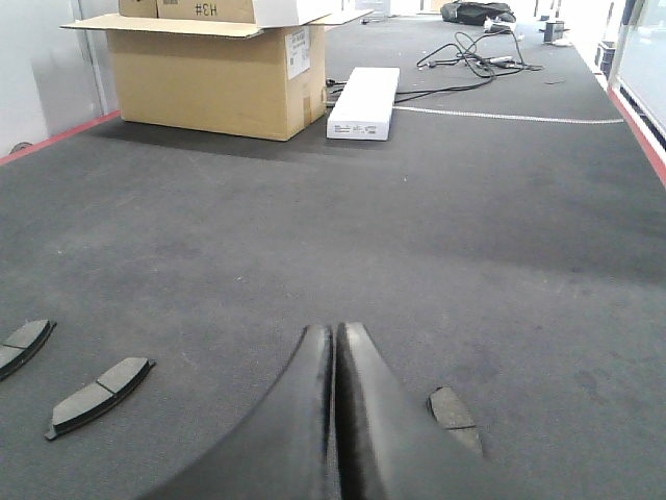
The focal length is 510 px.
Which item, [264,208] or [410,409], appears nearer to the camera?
[410,409]

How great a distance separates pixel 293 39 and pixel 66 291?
69.9 centimetres

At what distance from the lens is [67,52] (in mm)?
1247

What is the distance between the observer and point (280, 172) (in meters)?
1.001

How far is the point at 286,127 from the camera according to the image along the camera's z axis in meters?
1.145

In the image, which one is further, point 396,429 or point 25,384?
point 25,384

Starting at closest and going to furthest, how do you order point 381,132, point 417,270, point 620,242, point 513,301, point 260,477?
point 260,477 → point 513,301 → point 417,270 → point 620,242 → point 381,132

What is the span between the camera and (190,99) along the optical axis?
1188mm

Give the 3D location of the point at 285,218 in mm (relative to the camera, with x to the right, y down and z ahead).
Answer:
(-74, -23, 830)

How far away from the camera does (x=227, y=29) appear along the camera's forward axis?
3.307 feet

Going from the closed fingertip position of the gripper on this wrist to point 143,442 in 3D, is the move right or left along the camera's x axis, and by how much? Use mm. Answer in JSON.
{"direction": "left", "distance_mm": 167}

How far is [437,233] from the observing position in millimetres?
785

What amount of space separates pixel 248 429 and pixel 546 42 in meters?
2.627

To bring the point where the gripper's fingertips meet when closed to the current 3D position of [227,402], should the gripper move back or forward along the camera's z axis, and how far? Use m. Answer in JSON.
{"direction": "forward", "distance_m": 0.375}

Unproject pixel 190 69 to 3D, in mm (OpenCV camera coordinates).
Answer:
(-311, -362, 1148)

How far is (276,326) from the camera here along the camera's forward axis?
593mm

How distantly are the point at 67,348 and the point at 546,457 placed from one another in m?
0.491

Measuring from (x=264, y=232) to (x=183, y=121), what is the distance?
1.865 ft

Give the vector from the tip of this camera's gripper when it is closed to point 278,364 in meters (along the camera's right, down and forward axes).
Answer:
(-0.056, 0.109, 0.421)

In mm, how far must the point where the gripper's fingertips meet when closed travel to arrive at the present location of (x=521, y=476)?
382

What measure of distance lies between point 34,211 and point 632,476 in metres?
0.888

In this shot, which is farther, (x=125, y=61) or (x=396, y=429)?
(x=125, y=61)

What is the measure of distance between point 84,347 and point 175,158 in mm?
581

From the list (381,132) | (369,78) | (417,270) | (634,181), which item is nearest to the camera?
(417,270)

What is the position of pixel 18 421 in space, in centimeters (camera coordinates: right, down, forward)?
(-29.1, 17.6, 48.0)

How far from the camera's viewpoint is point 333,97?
56.17 inches

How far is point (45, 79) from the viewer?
1.195 m
